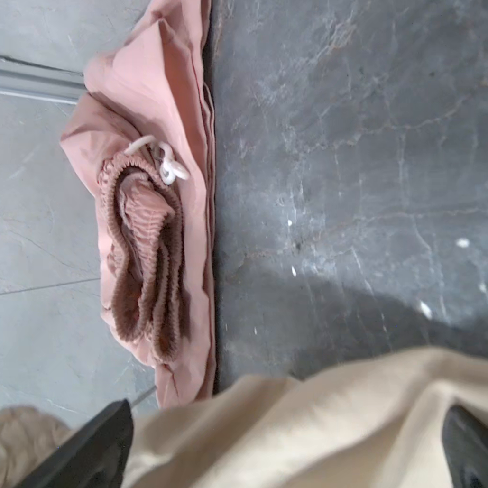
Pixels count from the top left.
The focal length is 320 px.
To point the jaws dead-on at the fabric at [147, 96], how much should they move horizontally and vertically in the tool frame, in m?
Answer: The sideways and vertical offset from the gripper's axis to the fabric at [147, 96] is 0.097 m to the left and 0.068 m up.
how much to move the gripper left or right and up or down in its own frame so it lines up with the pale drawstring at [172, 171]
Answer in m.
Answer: Move 0.084 m to the left and 0.021 m up.
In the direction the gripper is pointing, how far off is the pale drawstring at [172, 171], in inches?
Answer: The pale drawstring at [172, 171]: 6.5 in.
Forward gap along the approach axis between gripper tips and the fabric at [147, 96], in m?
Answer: 0.178 m in the pointing direction.
